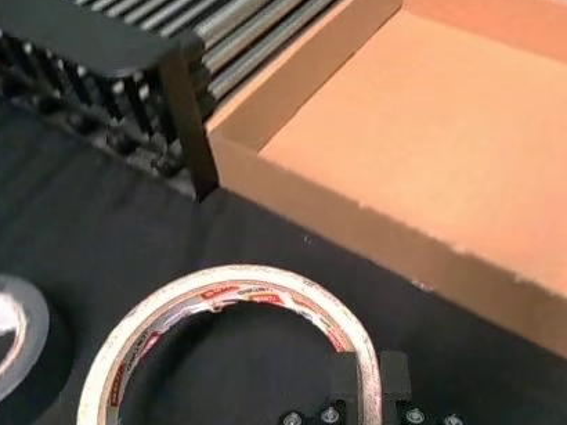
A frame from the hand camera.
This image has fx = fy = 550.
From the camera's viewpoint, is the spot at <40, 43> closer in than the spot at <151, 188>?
Yep.
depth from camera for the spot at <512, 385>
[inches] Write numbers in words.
Eight inches.
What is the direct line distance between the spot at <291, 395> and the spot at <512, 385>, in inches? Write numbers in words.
Three inches.
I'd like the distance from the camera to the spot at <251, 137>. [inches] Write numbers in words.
Eleven inches.
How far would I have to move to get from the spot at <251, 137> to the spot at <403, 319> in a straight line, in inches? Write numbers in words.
Five inches.
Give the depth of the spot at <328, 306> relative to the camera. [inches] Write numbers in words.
Seven inches.
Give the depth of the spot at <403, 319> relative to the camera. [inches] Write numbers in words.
Nine inches.
